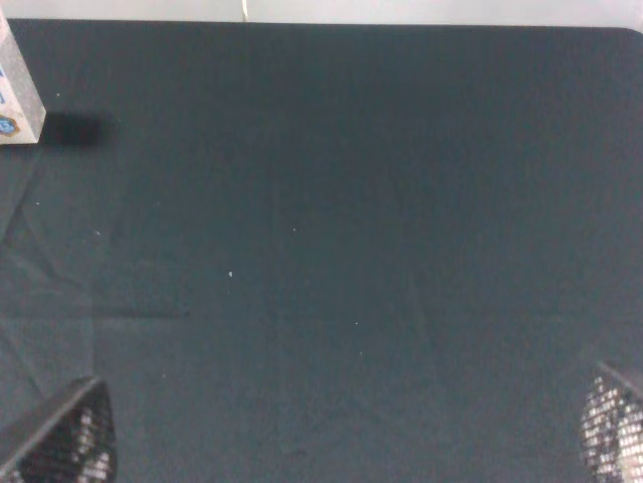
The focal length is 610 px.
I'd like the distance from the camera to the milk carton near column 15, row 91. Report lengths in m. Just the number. 0.491
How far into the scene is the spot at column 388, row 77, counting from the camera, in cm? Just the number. 60.0
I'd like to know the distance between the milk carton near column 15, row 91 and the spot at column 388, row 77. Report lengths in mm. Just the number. 329
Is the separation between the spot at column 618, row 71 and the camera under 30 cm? No.
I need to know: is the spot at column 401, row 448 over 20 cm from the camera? Yes.
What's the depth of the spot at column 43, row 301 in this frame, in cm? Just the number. 42.7
